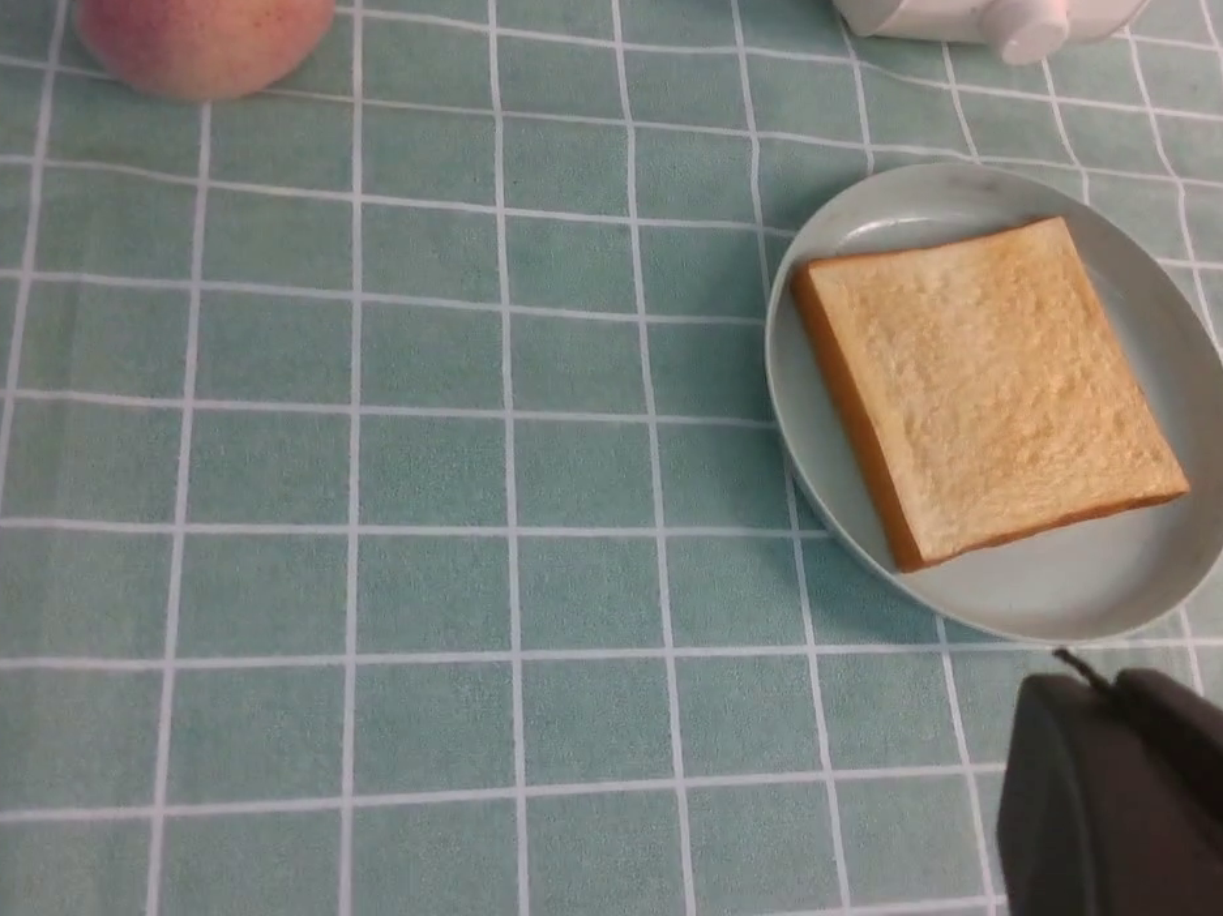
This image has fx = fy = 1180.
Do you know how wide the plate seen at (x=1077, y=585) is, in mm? around 186 mm
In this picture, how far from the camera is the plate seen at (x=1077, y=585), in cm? around 41.7 cm
